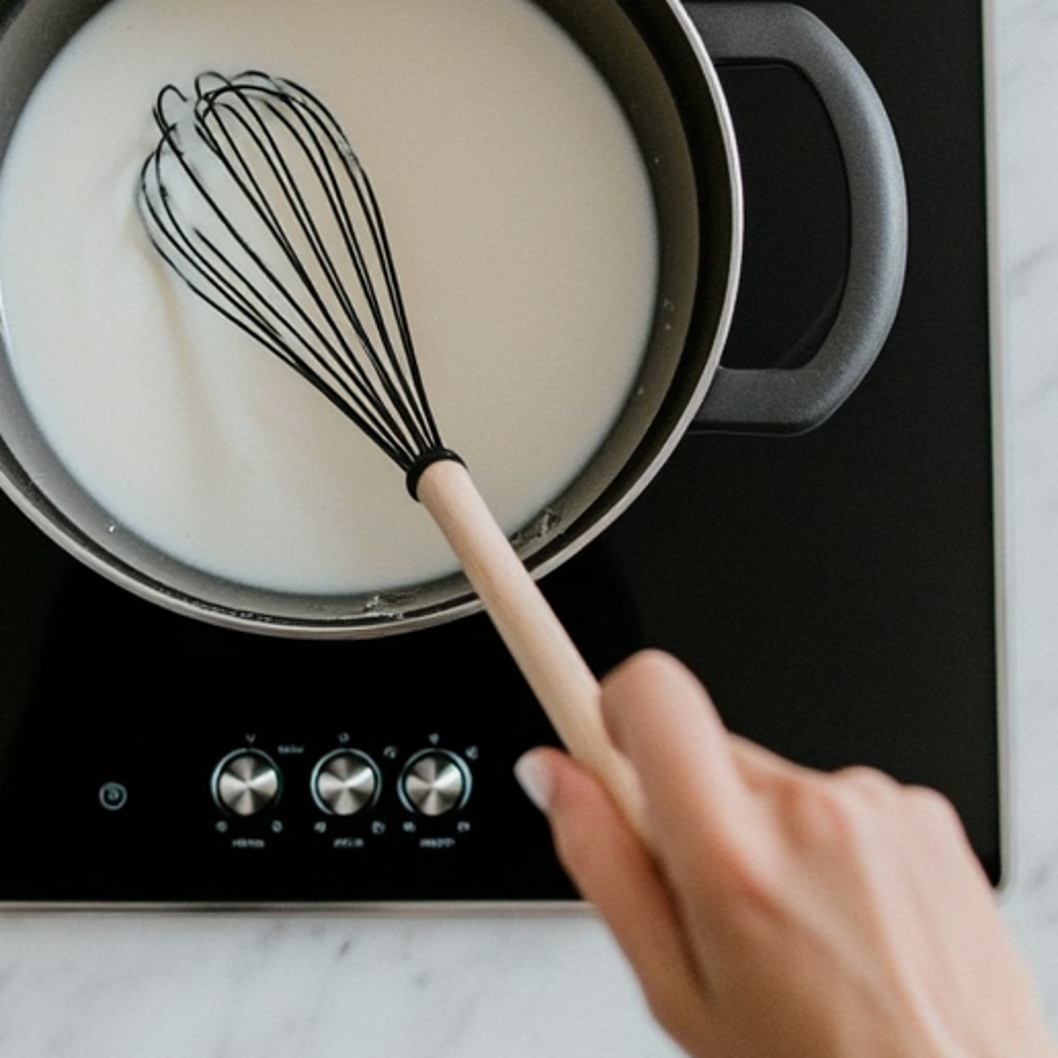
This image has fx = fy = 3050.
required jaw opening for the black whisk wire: 0.052 m.
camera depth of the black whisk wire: 0.814 m.
